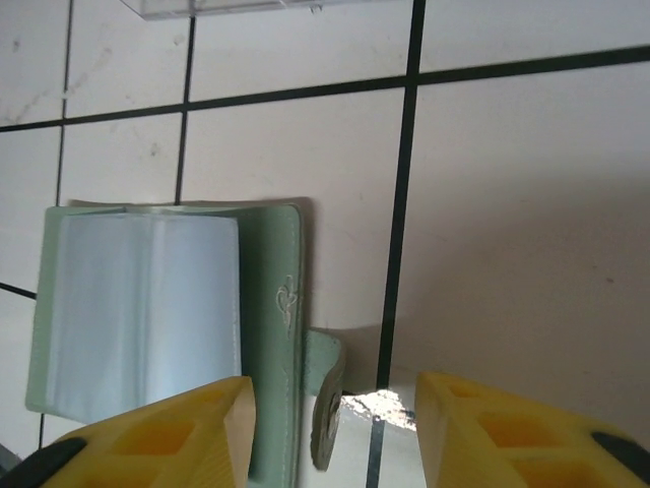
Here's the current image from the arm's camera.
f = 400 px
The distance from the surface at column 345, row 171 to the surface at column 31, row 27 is 24cm.
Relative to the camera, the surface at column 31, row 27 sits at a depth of 24cm.
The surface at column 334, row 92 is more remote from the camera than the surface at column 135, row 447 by 7cm.
